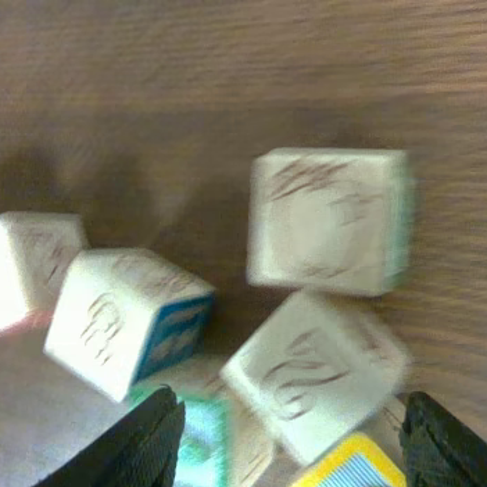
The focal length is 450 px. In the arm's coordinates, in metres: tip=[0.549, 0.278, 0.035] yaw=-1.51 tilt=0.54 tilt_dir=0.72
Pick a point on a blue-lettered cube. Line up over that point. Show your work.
Blue-lettered cube: at (133, 305)
Where the gripper would land: (299, 401)
Offset right in the image ≈ -0.045 m
Offset up in the image ≈ 0.020 m
Image right, in the arm's axes = (cos(yaw), sin(yaw)) = (cos(-1.51), sin(-1.51)) = (0.061, -0.998)
Image up, in the arm's axes = (-sin(yaw), cos(yaw)) = (0.998, 0.061)
Move = offset right * image right + offset up * image up = -0.045 * (0.061, -0.998) + 0.020 * (0.998, 0.061) = (0.017, 0.046) m
Goal = tip + move = (0.549, 0.278) + (0.017, 0.046) = (0.566, 0.324) m
Length of the move = sqrt(0.017^2 + 0.046^2) = 0.049 m
Lined up before the move (within 0.02 m)? 0.049 >= 0.02, so no
